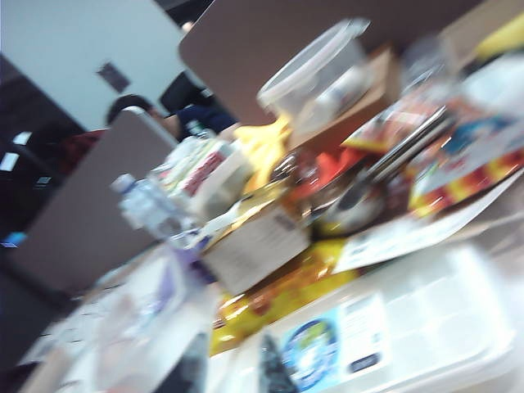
I'd like the distance from the camera to the ice tray @ <393, 327>. (Unit: cm) Return JSON. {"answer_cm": 25.6}
Sideways adjustment for the ice tray @ <393, 327>? (Unit: cm) Return JSON. Positive means right. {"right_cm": 9.3}
